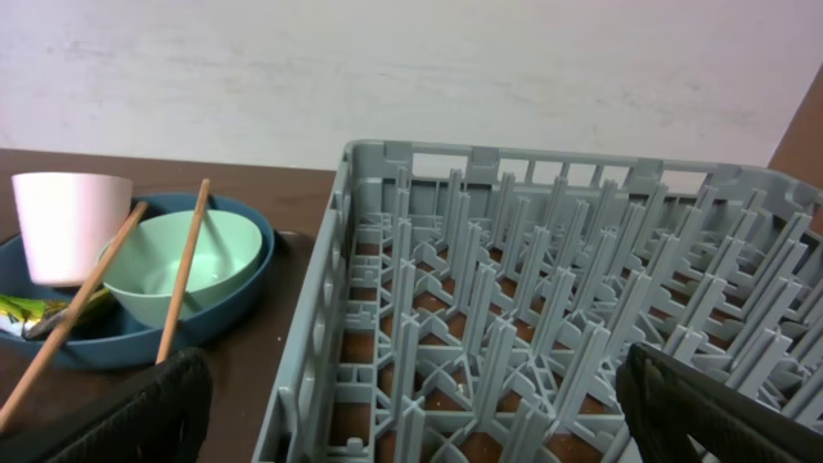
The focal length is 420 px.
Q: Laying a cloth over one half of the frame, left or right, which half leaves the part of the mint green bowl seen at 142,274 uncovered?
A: right
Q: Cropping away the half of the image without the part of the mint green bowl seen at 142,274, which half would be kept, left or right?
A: left
